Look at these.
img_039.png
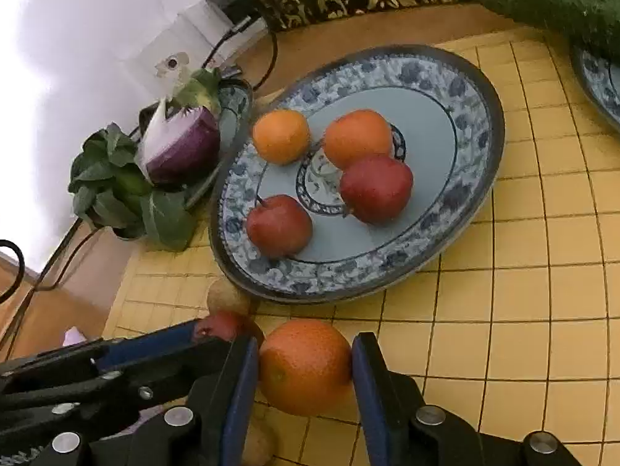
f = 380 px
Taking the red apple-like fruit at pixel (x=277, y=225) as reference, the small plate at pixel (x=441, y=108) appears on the right side in the photo.
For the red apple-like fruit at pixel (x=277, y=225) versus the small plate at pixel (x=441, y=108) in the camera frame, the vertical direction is down.
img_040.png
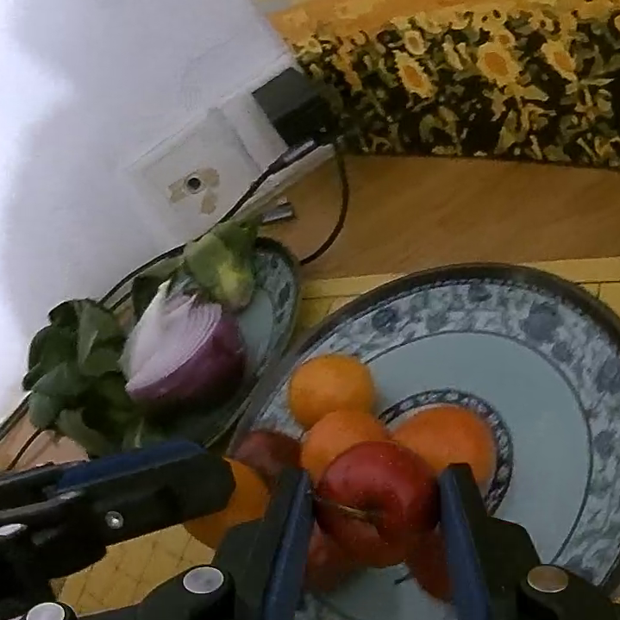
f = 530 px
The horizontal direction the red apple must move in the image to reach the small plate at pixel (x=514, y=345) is right.
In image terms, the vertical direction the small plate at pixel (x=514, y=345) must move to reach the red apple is down.
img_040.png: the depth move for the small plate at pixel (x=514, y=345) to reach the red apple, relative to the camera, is closer
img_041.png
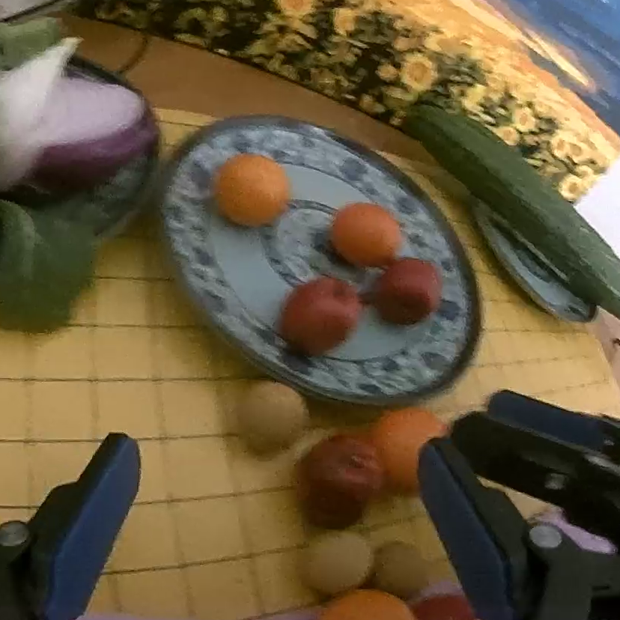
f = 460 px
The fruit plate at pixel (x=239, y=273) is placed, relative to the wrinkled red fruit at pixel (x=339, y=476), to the left in this shot.
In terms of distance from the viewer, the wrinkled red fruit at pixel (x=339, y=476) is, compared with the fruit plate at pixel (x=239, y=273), closer.
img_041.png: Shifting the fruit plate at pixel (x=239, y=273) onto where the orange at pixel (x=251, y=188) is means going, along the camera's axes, 1 cm to the right, 4 cm up and 1 cm back.
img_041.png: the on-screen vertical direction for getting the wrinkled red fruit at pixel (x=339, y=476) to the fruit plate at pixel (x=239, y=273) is up
